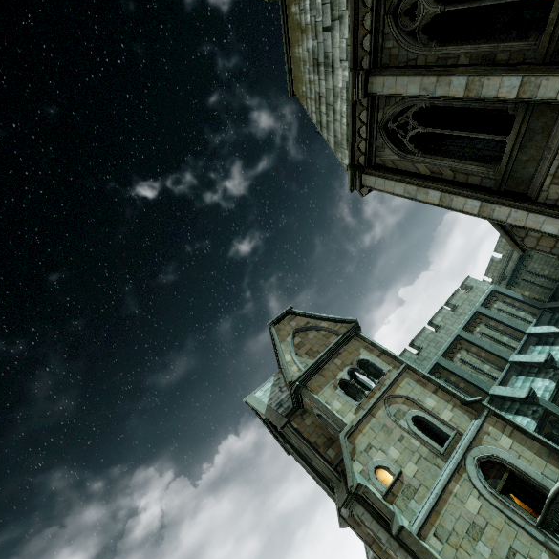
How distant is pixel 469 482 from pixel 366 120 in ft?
53.6

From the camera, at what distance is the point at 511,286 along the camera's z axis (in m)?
29.7

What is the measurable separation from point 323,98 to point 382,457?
17.4 metres

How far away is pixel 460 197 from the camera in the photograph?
397 inches

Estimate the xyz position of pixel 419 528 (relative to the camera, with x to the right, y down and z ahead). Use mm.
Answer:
(5956, 10533, 12867)

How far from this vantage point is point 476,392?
19.6 m

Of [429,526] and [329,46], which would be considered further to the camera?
[429,526]

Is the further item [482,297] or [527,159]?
[482,297]

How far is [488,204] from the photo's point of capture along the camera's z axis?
9555 millimetres

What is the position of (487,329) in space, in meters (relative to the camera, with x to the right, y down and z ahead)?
(15.80, 3.78, 23.09)

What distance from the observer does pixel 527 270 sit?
2789cm

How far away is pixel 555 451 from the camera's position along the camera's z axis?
47.0 ft

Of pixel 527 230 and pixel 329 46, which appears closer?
pixel 527 230

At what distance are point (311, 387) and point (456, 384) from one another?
984cm

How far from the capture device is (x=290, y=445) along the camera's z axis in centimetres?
2141

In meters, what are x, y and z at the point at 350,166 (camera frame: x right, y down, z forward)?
(2.95, -4.64, 12.62)

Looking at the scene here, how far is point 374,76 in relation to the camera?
402 inches

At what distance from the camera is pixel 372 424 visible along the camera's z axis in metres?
16.6

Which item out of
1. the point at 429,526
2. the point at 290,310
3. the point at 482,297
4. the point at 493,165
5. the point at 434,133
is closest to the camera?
the point at 493,165

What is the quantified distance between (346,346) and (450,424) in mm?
7134

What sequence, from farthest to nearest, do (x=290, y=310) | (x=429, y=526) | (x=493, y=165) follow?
(x=290, y=310), (x=429, y=526), (x=493, y=165)

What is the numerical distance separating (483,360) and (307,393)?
13.0 metres

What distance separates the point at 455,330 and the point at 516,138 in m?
17.7
